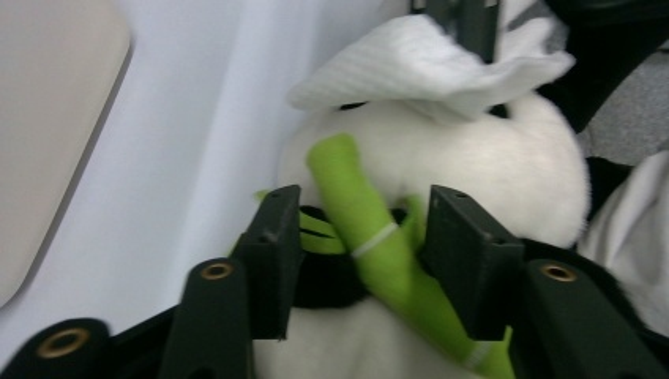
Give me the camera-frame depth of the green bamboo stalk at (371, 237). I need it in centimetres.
9.7 centimetres

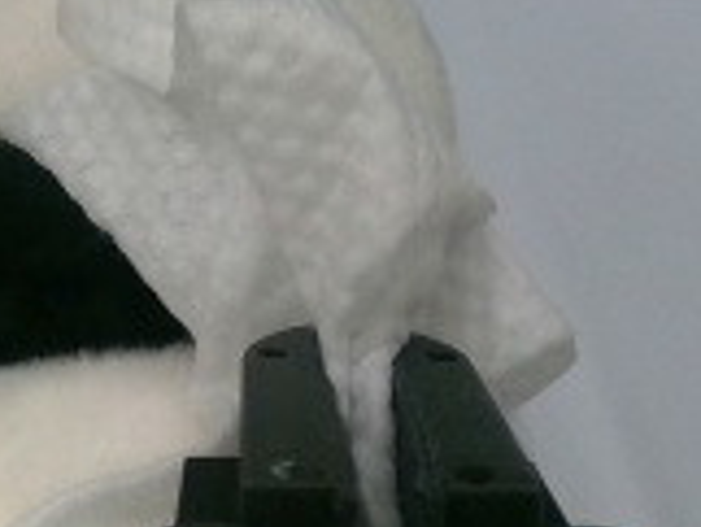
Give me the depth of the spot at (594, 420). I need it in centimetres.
23.5 centimetres

